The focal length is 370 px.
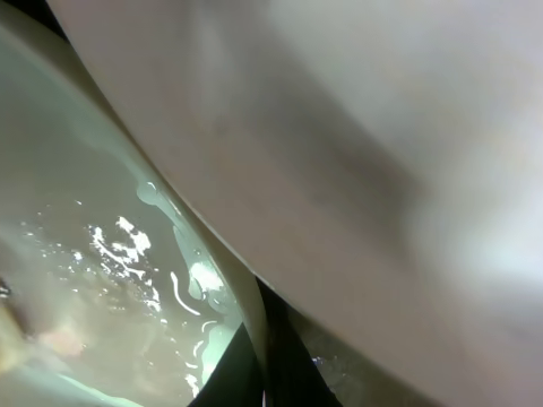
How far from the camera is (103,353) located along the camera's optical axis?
0.135m

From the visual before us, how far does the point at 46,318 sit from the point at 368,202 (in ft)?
0.424

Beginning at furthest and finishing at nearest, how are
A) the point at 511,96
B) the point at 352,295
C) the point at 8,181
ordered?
the point at 8,181 > the point at 352,295 > the point at 511,96

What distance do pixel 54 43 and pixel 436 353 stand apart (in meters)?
0.109

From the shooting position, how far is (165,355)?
122mm

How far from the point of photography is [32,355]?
15.1 centimetres

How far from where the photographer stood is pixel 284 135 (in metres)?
0.071

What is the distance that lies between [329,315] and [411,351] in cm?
2.0

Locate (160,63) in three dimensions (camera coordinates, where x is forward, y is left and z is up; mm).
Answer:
(71, 22, 27)

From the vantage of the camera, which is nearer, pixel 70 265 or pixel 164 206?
pixel 164 206

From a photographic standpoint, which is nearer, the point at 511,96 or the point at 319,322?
the point at 511,96

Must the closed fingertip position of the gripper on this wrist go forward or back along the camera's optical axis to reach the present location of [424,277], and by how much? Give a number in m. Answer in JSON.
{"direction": "back", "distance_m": 0.019}

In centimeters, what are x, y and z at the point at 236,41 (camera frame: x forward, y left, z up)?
(6.6, 0.6, 2.9)

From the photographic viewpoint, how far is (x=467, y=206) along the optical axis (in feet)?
0.218

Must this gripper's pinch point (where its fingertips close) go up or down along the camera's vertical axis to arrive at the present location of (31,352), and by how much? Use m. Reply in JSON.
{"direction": "down", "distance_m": 0.027}

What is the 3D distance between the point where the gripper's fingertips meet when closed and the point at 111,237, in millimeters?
51

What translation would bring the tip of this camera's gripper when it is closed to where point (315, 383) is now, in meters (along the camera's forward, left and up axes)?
(-0.034, -0.009, 0.004)

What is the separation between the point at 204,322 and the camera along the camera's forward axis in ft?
0.354

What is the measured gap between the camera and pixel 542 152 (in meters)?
0.059

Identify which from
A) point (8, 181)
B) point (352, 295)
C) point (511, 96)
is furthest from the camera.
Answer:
point (8, 181)

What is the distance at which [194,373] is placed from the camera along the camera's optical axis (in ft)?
0.394

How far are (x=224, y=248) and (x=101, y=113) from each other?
4.1 centimetres

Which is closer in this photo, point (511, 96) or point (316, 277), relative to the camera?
point (511, 96)

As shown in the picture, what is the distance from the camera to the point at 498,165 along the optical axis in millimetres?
62

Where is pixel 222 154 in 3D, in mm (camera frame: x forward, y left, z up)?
(76, 10, 10)

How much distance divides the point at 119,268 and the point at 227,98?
0.066m
